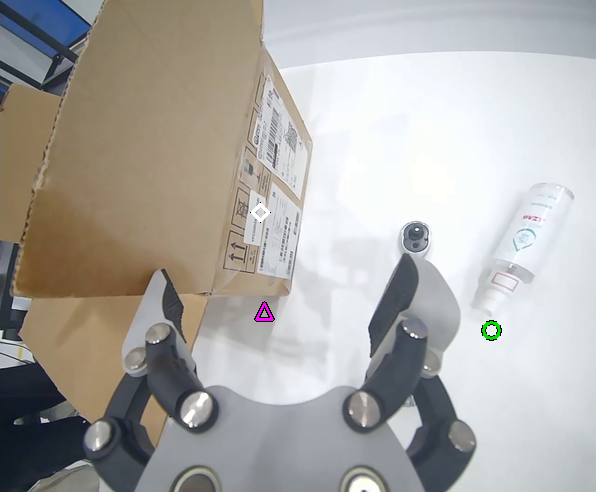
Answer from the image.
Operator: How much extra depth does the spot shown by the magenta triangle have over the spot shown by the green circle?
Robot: The depth gap between the spot shown by the green circle and the farther spot shown by the magenta triangle is 109 millimeters.
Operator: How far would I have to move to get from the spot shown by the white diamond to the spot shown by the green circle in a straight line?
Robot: The straight-line distance between the spot shown by the white diamond and the spot shown by the green circle is 272 millimeters.
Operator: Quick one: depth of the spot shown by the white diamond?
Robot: The camera is separated from the spot shown by the white diamond by 224 millimeters.
